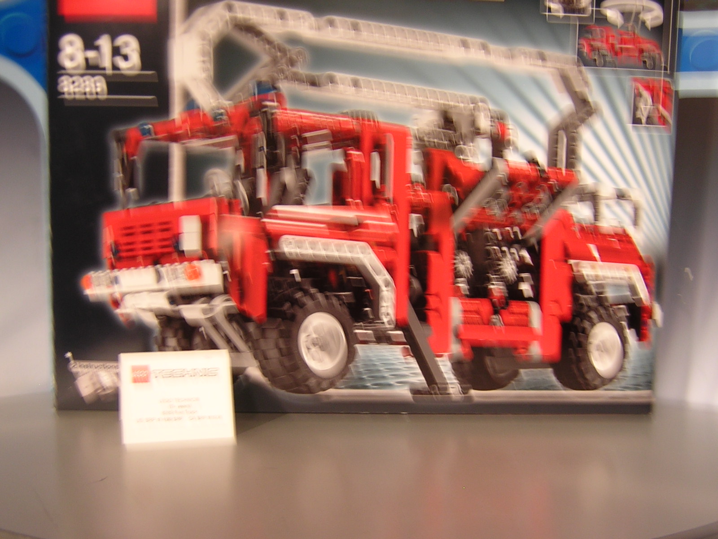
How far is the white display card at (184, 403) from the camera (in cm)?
60.2
